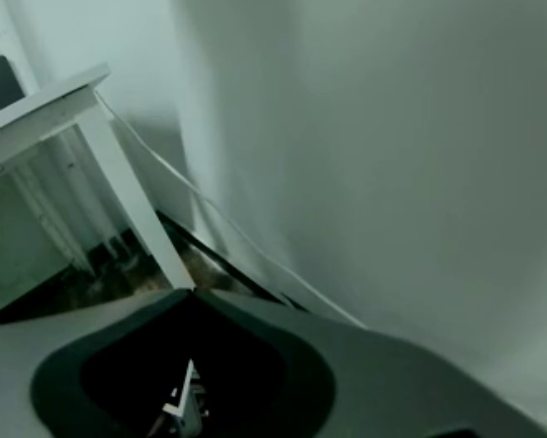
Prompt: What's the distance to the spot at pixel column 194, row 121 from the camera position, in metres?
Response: 0.46 metres

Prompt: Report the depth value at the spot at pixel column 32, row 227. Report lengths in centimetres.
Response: 74 centimetres

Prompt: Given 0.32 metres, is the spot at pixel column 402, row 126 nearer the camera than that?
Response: yes

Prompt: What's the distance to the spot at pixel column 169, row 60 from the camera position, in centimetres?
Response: 38 centimetres

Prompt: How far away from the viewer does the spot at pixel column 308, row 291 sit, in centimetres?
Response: 59 centimetres

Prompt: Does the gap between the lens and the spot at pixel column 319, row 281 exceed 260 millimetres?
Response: yes

